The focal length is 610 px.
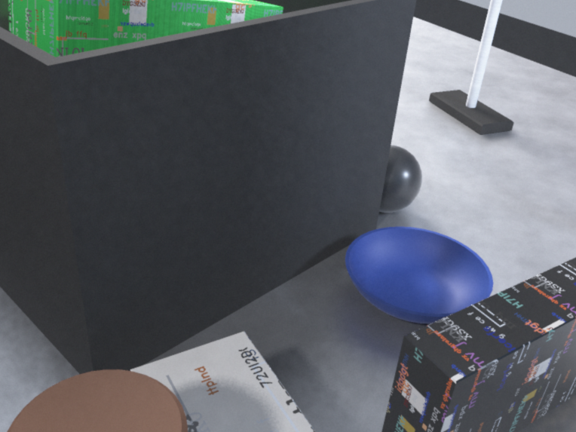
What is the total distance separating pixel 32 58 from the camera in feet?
0.952

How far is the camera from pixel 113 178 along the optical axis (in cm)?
33.5

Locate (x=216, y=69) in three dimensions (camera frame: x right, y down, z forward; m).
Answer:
(-0.042, -0.085, 0.355)

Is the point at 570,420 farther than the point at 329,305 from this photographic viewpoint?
No

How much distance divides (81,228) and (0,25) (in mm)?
180

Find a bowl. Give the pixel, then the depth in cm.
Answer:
(417, 273), 52.5 cm

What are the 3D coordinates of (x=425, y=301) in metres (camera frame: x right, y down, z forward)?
(0.111, 0.070, 0.494)

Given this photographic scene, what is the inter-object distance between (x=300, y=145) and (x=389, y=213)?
0.653ft

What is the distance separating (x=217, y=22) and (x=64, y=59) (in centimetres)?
16.5

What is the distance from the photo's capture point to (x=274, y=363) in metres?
0.431

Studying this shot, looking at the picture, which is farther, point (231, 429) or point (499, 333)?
point (499, 333)

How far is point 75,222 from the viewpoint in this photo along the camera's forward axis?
32.9 centimetres

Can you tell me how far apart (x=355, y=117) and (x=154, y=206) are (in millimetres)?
189

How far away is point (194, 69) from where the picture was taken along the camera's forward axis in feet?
1.128

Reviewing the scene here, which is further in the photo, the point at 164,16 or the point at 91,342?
the point at 164,16

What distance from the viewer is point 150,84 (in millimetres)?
326

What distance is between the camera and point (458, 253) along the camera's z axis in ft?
1.713

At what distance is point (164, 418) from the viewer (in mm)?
212
